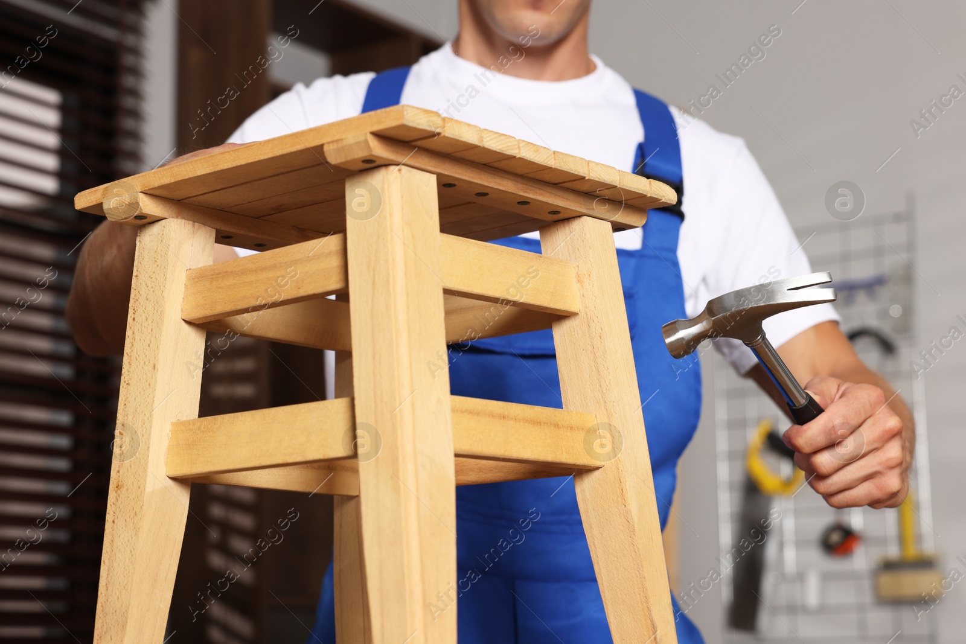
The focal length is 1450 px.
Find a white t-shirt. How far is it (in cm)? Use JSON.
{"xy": [605, 135], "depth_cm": 140.1}
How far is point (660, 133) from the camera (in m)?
1.386
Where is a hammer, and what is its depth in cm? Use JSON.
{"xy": [750, 331], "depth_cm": 103.2}
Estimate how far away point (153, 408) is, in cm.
94.2
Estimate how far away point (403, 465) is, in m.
0.860
